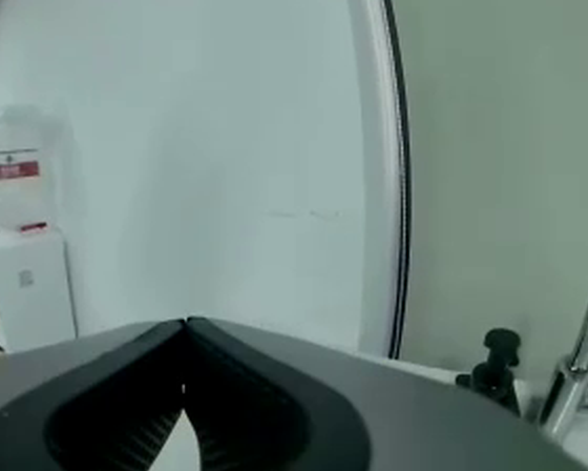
### Could you estimate how far point (290,59) is from the camera? No need to be exact.
Approx. 0.42 m.

### Find out if point (366,270) is farther than 0.24 m from the camera
Yes.

### From the camera's viewpoint, is point (49,324) closer in than point (284,236)?
No.

### From the viewpoint of this shot, is point (303,112) under 0.2 m away?
No.

### Taking depth into account, what's the distance between point (290,59) and point (303,112)? No need to be exact.
Approx. 0.08 m.

### Which is further off, point (114,139) or point (38,202)?
Point (38,202).

